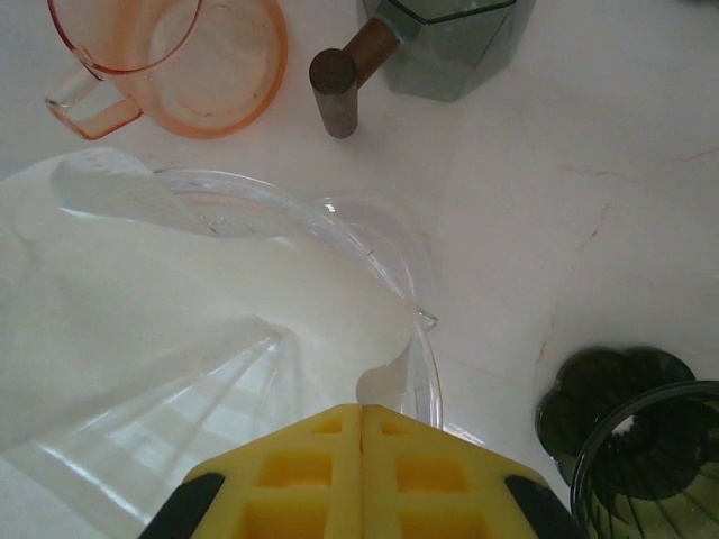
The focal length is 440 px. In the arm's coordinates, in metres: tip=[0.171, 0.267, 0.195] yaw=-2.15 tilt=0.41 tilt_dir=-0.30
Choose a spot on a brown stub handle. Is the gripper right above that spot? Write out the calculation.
Brown stub handle: pixel (338, 72)
Going straight down, the gripper lands at: (397, 302)
Offset right in the image ≈ -0.020 m
Offset up in the image ≈ 0.106 m
Image right, in the arm's axes = (cos(yaw), sin(yaw)) = (cos(-2.15), sin(-2.15)) = (-0.547, -0.837)
Image up, in the arm's axes = (-sin(yaw), cos(yaw)) = (0.837, -0.547)
Move = offset right × image right + offset up × image up = -0.020 × (-0.547, -0.837) + 0.106 × (0.837, -0.547) = (0.100, -0.041) m
New position = tip + move = (0.171, 0.267) + (0.100, -0.041) = (0.271, 0.226) m
Length of the move = √(0.100² + (-0.041)²) = 0.108 m
Lined up (within 0.02 m)? 0.108 ≥ 0.02, so no
